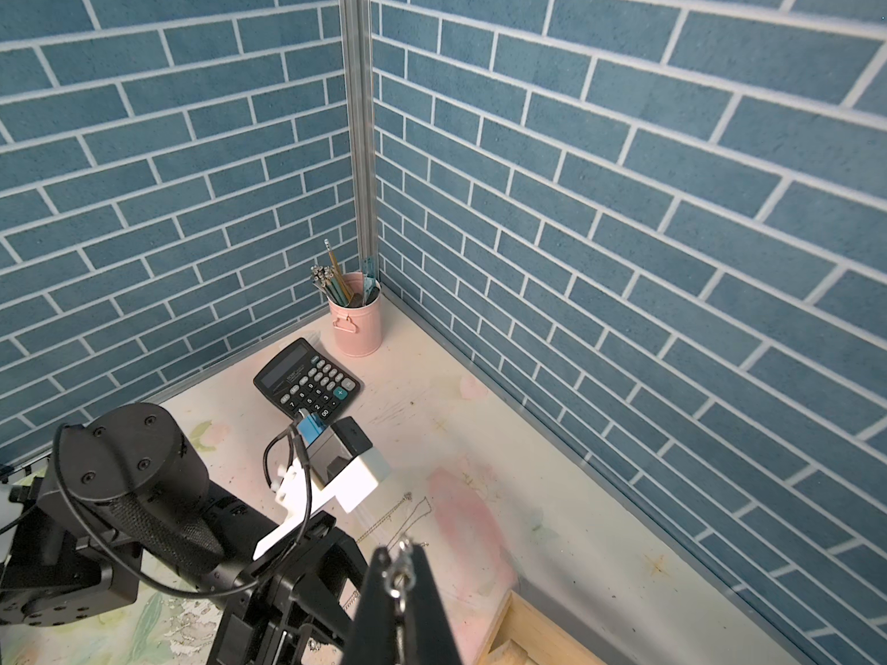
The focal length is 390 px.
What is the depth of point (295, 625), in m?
0.227
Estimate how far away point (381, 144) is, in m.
0.678
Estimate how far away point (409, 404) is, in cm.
66.6
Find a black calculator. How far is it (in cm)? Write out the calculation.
Position in the image: (301, 380)
Opposite edges: (284, 411), (328, 358)
Span in pixels = √((328 - 284)² + (411 - 358)²) = 69 px
Physical span ≈ 11.4 cm
Depth = focal length × physical span / span in pixels = 390 × 11.4 / 69 = 64.4 cm
